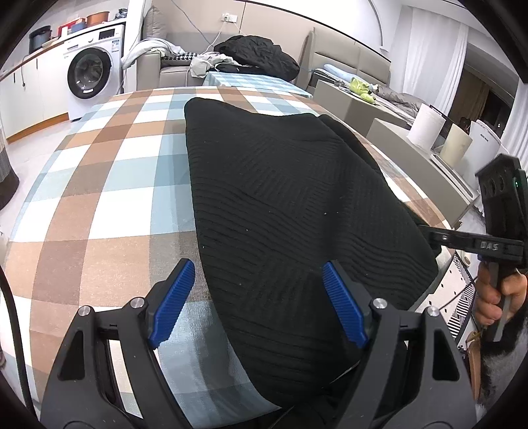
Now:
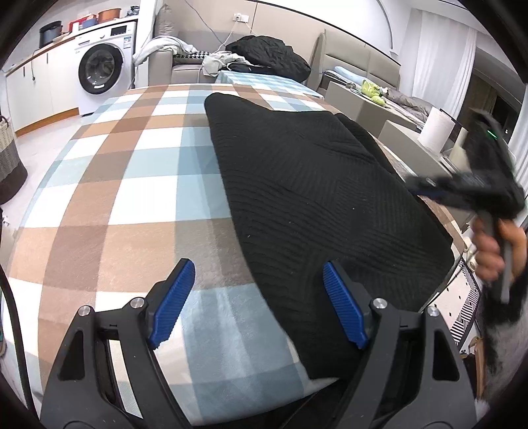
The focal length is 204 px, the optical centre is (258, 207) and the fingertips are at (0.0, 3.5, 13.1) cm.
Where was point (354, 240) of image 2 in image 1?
[323, 249]
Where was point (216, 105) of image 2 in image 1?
[195, 111]
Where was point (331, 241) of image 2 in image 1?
[293, 250]
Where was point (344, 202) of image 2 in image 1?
[316, 208]
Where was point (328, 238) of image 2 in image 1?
[290, 247]
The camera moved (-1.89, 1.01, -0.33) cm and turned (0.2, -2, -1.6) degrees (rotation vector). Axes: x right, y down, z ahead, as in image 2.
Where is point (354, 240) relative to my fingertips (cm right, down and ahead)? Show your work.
Same point in image 1: (323, 249)
Lens distortion: too large to triangulate
Estimated depth ≈ 17.3 cm
Right of the camera ≈ 9.0 cm
Down from the camera ≈ 3.1 cm
From the fingertips = (right, down, depth) - fingertips = (9.0, 3.1, 17.3) - (0.0, 3.5, 13.1) = (9.0, -0.4, 4.2) cm
Between the fingers? no
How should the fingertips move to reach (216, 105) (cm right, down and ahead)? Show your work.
Same point in image 1: (195, 111)
Lens distortion: too large to triangulate
Estimated depth ≈ 29.0 cm
Right of the camera ≈ -6.6 cm
Down from the camera ≈ -16.1 cm
From the fingertips = (right, down, depth) - fingertips = (-6.6, -16.1, 29.0) - (0.0, 3.5, 13.1) = (-6.6, -19.6, 15.9) cm
Between the fingers? no
